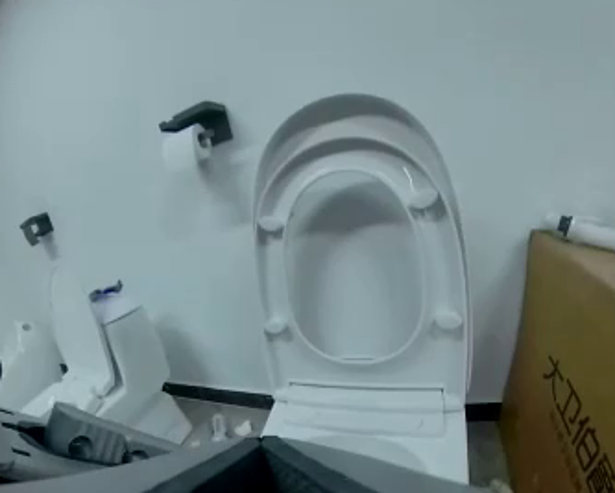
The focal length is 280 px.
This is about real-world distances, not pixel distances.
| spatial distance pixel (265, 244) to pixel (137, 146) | 72 centimeters |
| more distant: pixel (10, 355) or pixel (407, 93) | pixel (10, 355) |
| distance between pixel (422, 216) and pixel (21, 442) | 49 centimeters |
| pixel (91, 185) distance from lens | 97 centimeters |
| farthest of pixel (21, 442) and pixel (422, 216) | pixel (422, 216) |
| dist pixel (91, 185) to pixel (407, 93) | 117 centimeters |
